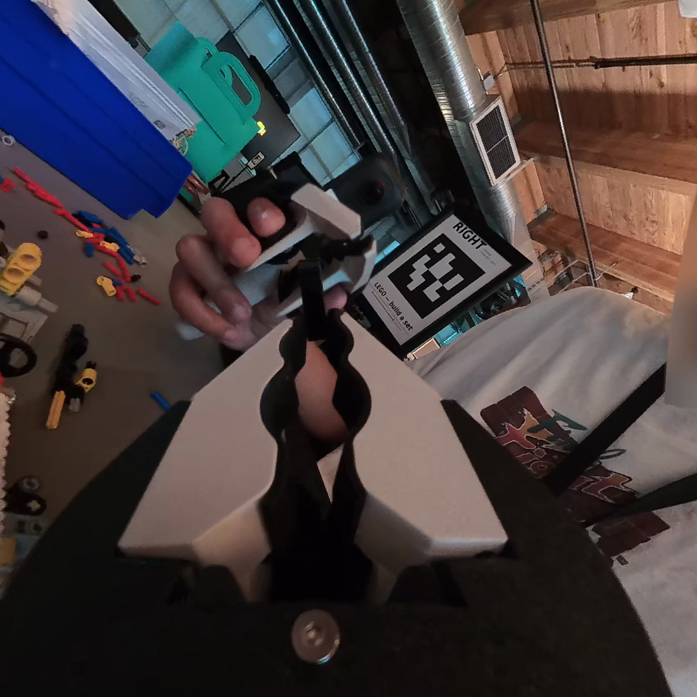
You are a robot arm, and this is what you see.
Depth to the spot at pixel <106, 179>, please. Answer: 40 centimeters
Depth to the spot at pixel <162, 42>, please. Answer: 122 centimeters
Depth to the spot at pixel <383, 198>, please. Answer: 31 centimeters
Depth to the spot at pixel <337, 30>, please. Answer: 519 centimeters
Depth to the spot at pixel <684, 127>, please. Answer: 314 centimeters
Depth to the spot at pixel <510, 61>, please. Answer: 412 centimeters
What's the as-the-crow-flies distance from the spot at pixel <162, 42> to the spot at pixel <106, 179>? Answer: 117 centimeters
